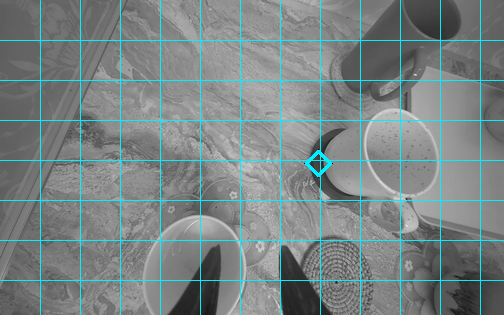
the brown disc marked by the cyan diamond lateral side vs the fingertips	Right
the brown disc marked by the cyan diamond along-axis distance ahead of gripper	17.3 centimetres
